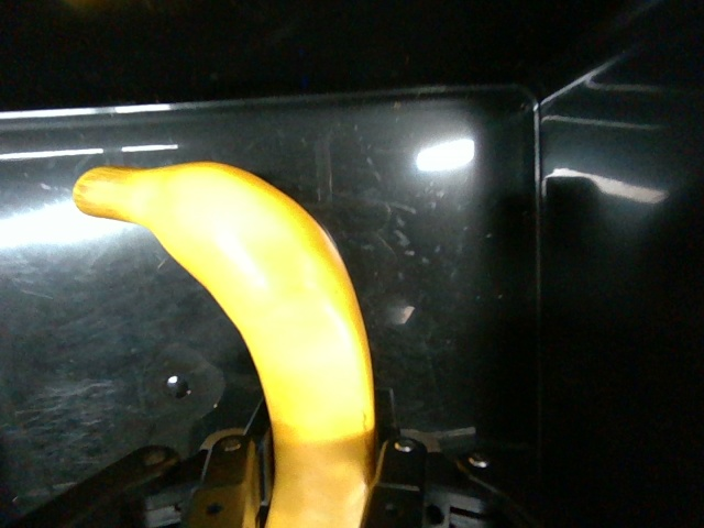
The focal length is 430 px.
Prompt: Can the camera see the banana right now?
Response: Yes.

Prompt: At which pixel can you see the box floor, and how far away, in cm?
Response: column 440, row 275, 17.2 centimeters

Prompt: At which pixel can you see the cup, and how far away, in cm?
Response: I can't tell, because I don't see any cup.

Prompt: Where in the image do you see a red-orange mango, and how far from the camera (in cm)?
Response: I can't find the red-orange mango in this picture.

